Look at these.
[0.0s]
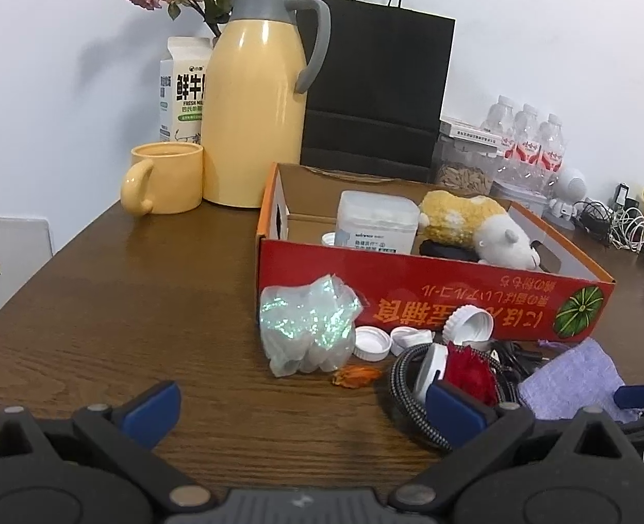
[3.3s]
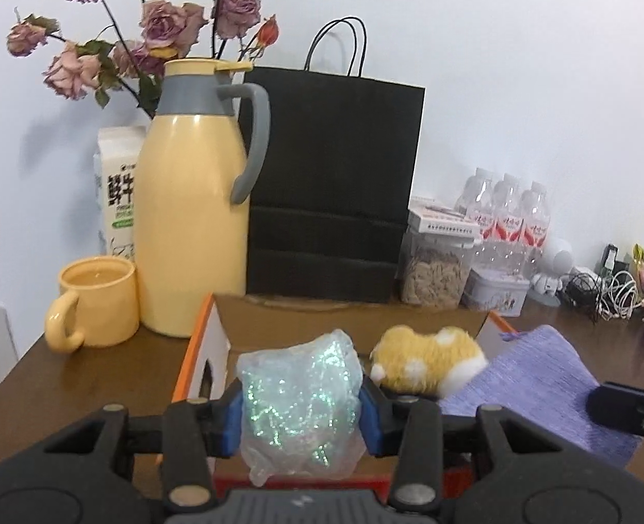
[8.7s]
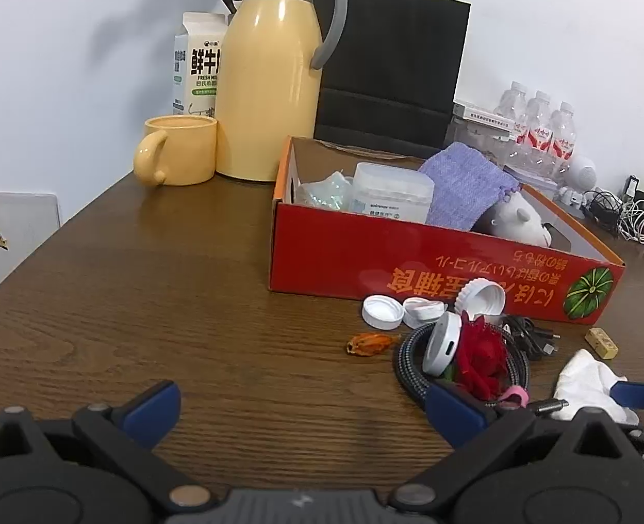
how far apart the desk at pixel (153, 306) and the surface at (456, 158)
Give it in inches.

13

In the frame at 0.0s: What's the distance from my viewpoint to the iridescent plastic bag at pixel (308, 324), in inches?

8

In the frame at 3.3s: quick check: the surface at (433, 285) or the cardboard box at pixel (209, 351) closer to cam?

cardboard box at pixel (209, 351)

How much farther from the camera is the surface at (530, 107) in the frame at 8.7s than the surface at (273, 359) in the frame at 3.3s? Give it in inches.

20

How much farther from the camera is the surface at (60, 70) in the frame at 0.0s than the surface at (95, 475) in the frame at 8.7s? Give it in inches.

22

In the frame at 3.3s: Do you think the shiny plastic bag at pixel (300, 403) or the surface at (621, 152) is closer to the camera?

shiny plastic bag at pixel (300, 403)

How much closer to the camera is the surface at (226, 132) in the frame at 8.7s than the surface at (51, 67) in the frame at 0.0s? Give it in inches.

5

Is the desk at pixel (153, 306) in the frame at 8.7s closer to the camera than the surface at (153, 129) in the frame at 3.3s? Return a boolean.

True

